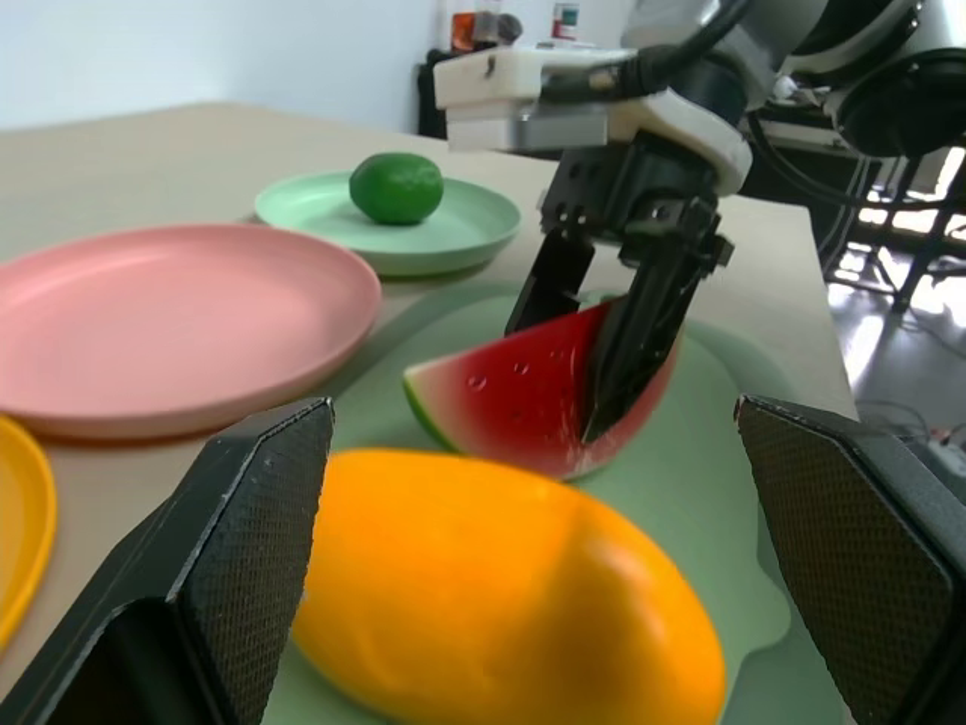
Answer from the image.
* **spatial distance the wedge to the small green fruit:** 284 millimetres
* **the small green fruit measured width:** 70 millimetres
* **estimated depth of the wedge:** 206 millimetres
* **the mint plate distance from viewpoint:** 450 millimetres
